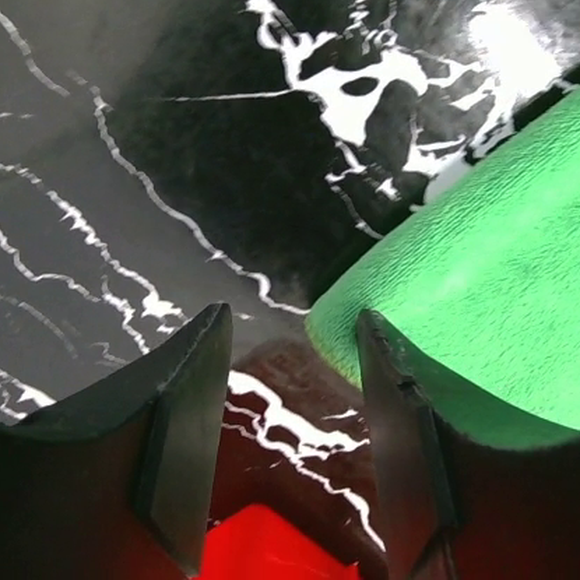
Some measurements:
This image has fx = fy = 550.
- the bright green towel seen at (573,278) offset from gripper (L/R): 8 cm to the right
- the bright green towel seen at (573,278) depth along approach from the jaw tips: 1 cm
